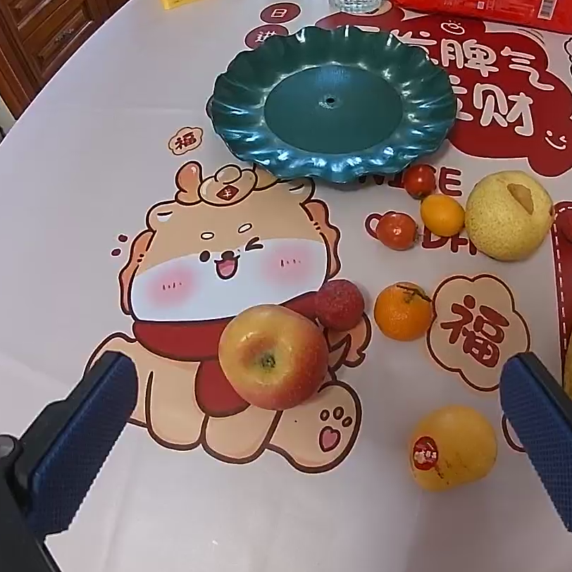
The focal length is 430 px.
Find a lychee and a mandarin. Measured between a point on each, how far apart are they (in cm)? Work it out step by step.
Lychee: at (338, 304), depth ≈ 28.5 cm
Mandarin: at (403, 311), depth ≈ 27.5 cm
Difference across the image ≈ 4.2 cm
Depth difference = 28.5 − 27.5 = 1.0 cm
Total distance = √(difference across the image² + depth difference²) = √(4.2² + 1.0²) = 4.3 cm
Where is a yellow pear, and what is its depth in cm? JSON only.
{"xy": [508, 216], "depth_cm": 28.1}
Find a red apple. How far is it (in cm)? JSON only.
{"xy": [272, 357], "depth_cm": 24.4}
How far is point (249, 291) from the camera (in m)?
0.32
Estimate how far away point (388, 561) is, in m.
0.21
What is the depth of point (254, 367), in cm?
24.3
